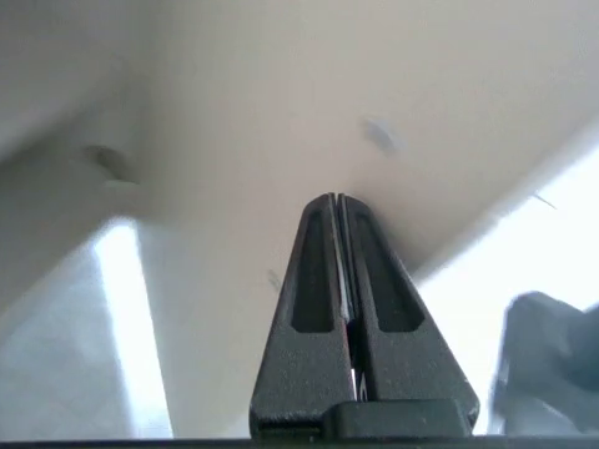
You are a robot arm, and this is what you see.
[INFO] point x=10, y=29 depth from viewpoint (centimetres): 45.8
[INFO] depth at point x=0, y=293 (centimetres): 56.7
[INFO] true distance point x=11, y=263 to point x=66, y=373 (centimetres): 20.1
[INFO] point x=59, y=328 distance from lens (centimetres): 68.8
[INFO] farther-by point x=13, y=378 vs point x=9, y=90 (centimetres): 20.7
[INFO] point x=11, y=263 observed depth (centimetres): 58.7
